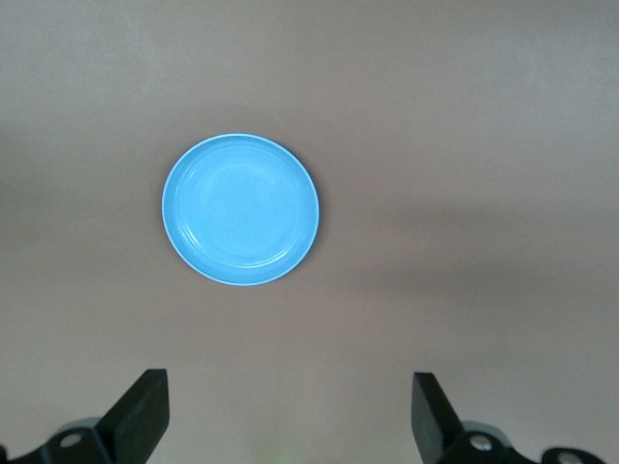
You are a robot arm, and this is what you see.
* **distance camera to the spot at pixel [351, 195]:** 55 cm.
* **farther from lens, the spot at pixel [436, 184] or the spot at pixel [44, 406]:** The spot at pixel [44, 406].
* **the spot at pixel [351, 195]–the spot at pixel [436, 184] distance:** 11 cm.
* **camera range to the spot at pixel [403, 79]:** 51 cm.
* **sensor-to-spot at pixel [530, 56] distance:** 50 cm.
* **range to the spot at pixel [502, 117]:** 52 cm.
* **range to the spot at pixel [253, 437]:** 65 cm.
